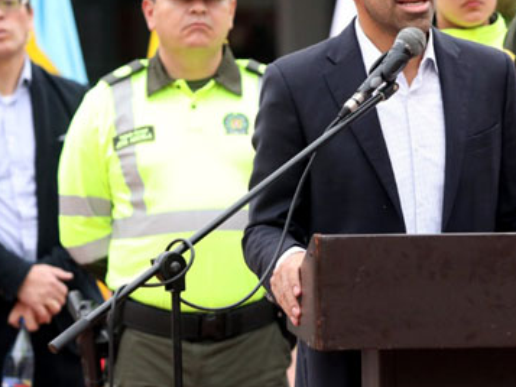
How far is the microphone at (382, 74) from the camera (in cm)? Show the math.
Edge pixels: (417, 28), (352, 117)
Actual size parallel to the image plane ~ 24.1 cm
Apparent size = sqrt((417 - 352)**2 + (117 - 28)**2) = 110 px
Focal length ~ 3150 px
Depth = focal length * actual size / apparent size = 3150 * 24.1 / 110 = 690.1 cm
